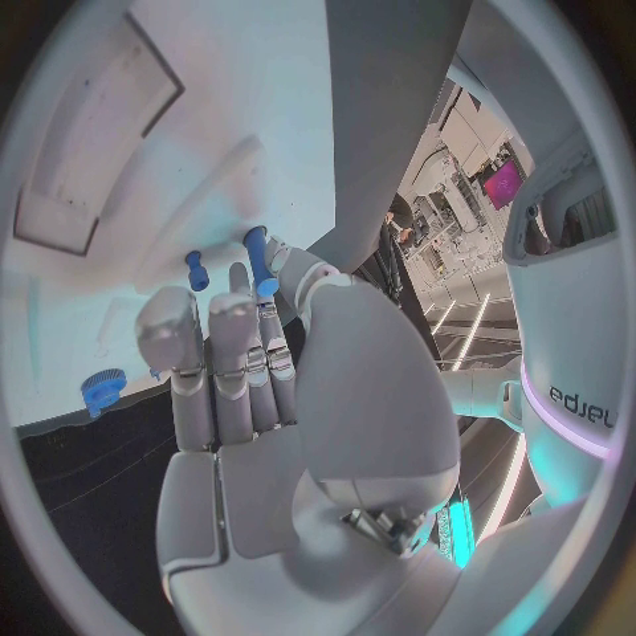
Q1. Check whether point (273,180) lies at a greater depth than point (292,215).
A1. No.

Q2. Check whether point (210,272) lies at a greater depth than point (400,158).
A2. No.

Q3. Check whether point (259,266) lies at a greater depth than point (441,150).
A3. No.

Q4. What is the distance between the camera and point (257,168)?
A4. 3.6 in.

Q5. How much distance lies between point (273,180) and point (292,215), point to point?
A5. 1.9 in.

